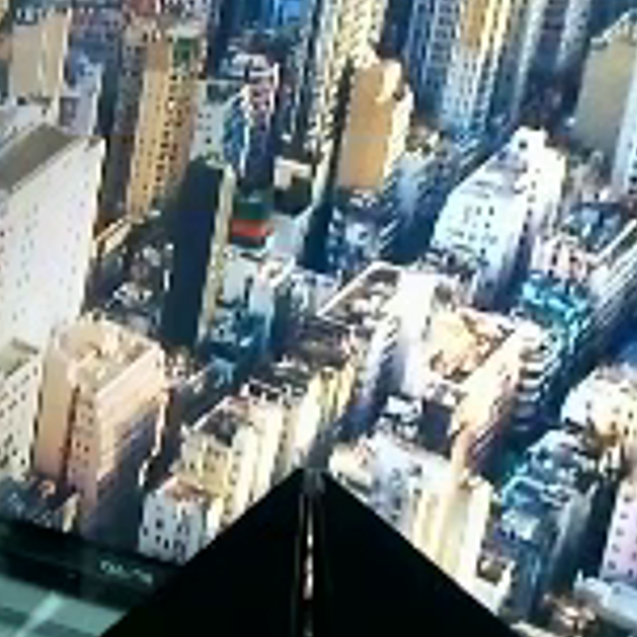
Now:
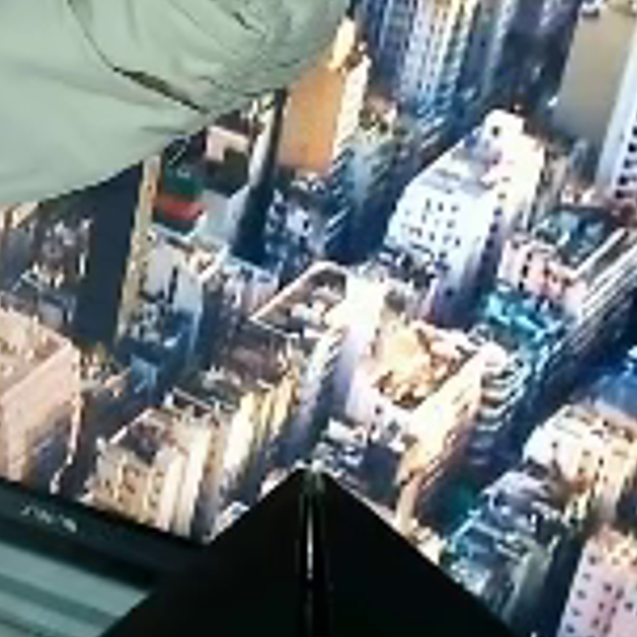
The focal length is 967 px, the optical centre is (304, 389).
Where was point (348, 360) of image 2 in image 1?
[403, 346]
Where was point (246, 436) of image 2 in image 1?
[315, 416]
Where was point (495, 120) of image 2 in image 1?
[522, 136]
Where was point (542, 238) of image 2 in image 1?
[567, 231]
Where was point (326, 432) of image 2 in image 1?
[386, 408]
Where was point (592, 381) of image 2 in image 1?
[618, 350]
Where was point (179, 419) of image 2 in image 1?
[255, 404]
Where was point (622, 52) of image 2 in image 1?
[627, 74]
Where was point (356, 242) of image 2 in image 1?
[407, 247]
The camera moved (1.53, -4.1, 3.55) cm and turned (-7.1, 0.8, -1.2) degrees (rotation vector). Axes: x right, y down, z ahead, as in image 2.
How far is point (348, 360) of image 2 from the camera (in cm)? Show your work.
In image 1: (403, 346)
Lens distortion: small
Without the rotation = (403, 346) rotated by (7.1, -0.8, 1.2) degrees = (393, 227)
Disparity in y = 227 − 360 = -133 px
Pixels from centre = 227 − 389 = -162 px
Depth = (focal length × move down − pixels from centre × move ahead) / disparity = (967 × (-4.1) − (-162) × 3.55) / (-133) = (-3964.7 − (-575.1)) / (-133) = -3389.6 / (-133) = 25.5 cm
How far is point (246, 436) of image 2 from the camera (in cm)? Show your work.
In image 1: (315, 416)
Lens distortion: small
Without the rotation = (315, 416) rotated by (7.1, -0.8, 1.2) degrees = (302, 296)
Disparity in y = 296 − 436 = -140 px
Pixels from centre = 296 − 389 = -93 px
Depth = (focal length × move down − pixels from centre × move ahead) / disparity = (967 × (-4.1) − (-93) × 3.55) / (-140) = (-3964.7 − (-330.15)) / (-140) = -3634.55 / (-140) = 26.0 cm
